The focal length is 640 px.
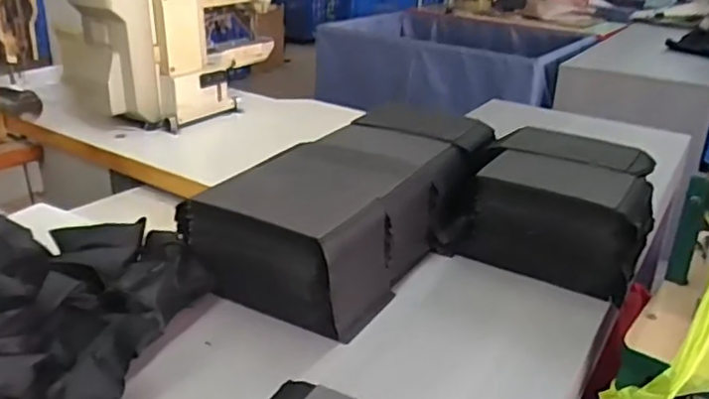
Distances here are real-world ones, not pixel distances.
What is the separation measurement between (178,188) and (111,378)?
69.8 cm

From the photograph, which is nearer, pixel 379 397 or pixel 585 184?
pixel 379 397

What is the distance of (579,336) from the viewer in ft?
3.010

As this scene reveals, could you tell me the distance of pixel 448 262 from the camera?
106.2cm

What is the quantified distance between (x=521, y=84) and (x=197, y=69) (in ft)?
4.867

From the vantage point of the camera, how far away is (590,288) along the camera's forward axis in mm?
1004

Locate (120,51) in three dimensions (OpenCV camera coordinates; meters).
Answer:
(-0.506, -0.321, 1.394)

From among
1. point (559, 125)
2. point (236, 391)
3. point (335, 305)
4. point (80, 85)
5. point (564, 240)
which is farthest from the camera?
point (559, 125)

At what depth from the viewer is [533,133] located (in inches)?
48.80

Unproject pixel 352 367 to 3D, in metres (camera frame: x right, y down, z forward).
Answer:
(-0.003, 0.221, 0.847)

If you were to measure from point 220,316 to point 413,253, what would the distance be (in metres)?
0.325

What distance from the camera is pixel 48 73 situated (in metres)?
1.852

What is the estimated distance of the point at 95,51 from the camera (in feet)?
4.623

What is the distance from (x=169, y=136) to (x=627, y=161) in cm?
96.7

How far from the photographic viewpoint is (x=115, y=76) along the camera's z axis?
4.626ft

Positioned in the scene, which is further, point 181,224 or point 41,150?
point 41,150

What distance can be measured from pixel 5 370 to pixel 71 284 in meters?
0.150

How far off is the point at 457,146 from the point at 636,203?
32.5 cm

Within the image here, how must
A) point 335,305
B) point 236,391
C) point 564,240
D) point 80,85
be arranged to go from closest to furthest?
point 236,391
point 335,305
point 564,240
point 80,85

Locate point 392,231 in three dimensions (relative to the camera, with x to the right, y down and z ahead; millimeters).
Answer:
(57, 48, 953)

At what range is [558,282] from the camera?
3.380 ft

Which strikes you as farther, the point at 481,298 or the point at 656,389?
the point at 481,298

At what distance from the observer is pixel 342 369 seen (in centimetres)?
84.0
